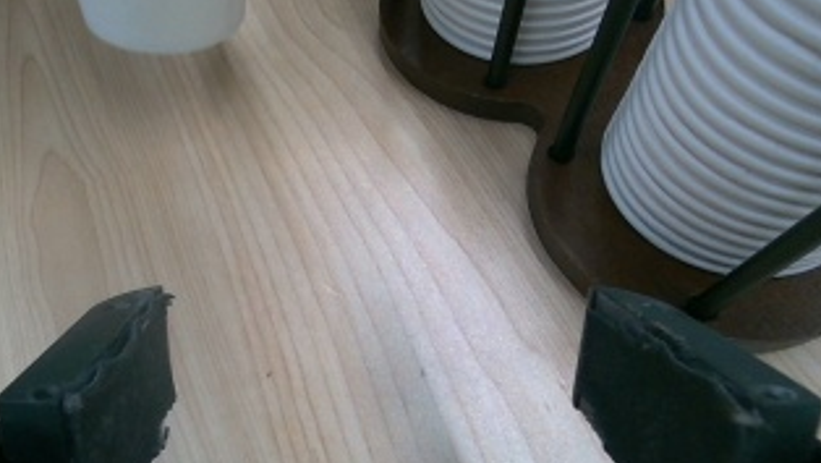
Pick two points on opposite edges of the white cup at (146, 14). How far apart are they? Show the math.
True size ≈ 5.0 cm
Opposite edges: (84, 14), (241, 14)
Size in the image = 241 - 84 = 157 px
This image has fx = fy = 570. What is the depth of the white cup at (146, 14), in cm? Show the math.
Distance from the camera = focal length * true size / size in the image = 570 * 5.0 / 157 = 18.2 cm
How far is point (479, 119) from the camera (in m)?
0.211
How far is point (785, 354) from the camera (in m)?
0.165
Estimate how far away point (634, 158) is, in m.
0.163
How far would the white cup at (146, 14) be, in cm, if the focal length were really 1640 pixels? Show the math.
Distance from the camera = focal length * true size / size in the image = 1640 * 5.0 / 157 = 52.2 cm
